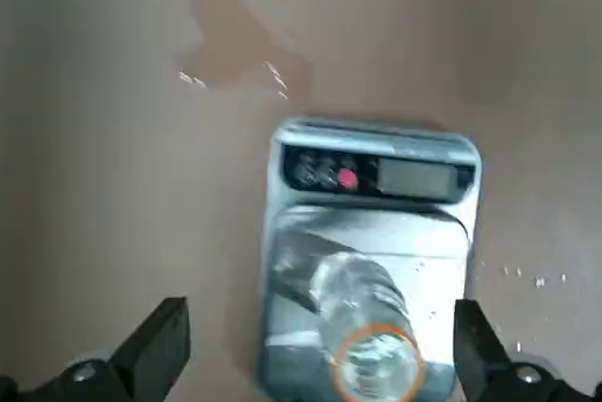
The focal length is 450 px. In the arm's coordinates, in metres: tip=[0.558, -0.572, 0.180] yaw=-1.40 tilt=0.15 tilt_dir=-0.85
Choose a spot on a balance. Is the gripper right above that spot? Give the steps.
Balance: pixel (373, 203)
Going straight down, the gripper lands at: (311, 220)
Gap right in the picture ≈ 0.045 m
Gap up in the picture ≈ 0.012 m
Picture right, in the arm's axes = (cos(yaw), sin(yaw)) = (cos(-1.40), sin(-1.40)) = (0.170, -0.985)
Picture up, in the arm's axes = (-sin(yaw), cos(yaw)) = (0.985, 0.170)
Move = gap right × picture right + gap up × picture up = 0.045 × (0.170, -0.985) + 0.012 × (0.985, 0.170) = (0.019, -0.042) m
Goal = tip + move = (0.558, -0.572) + (0.019, -0.042) = (0.577, -0.614) m
Distance to move = √(0.019² + (-0.042)²) = 0.046 m
Lined up (within 0.02 m)? 0.046 ≥ 0.02, so no
